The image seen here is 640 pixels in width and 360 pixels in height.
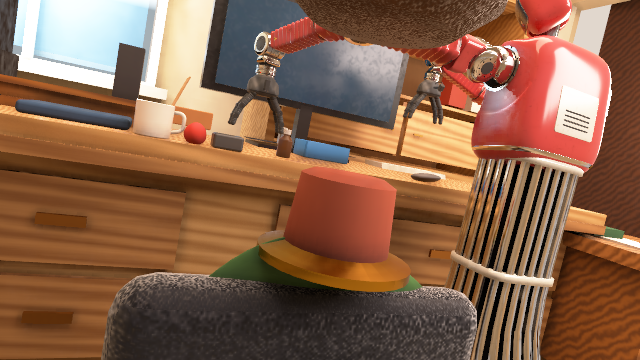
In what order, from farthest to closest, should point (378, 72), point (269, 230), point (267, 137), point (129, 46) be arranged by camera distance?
point (267, 137) → point (378, 72) → point (129, 46) → point (269, 230)

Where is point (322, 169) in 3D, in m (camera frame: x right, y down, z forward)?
(0.004, -0.017, 0.678)

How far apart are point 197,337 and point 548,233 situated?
1.009 metres

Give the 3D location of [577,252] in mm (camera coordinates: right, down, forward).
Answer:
(1153, 325, 1899)

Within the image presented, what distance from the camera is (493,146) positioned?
1.186 metres

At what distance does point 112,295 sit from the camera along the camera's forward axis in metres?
1.238

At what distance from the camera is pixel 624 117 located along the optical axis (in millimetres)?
2733

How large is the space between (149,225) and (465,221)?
37.02 inches

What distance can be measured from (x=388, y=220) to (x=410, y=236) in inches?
38.36

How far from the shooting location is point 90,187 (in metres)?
1.170

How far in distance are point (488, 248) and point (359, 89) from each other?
108.4 centimetres

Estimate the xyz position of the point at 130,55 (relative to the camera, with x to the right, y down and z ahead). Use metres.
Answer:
(-0.711, -0.467, 1.592)

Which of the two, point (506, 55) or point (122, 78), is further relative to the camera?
point (122, 78)

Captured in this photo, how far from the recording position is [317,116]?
7.410ft

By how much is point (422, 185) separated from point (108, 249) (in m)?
1.020

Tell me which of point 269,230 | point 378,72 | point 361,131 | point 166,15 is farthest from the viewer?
point 166,15

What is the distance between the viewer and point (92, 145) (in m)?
1.089

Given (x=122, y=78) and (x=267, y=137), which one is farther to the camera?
(x=267, y=137)

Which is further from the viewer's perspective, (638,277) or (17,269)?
(638,277)

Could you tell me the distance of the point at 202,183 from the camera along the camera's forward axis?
130.5cm

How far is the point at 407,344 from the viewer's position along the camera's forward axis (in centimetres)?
73.1

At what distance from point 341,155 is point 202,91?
148.6 centimetres

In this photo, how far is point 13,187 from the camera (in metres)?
1.104
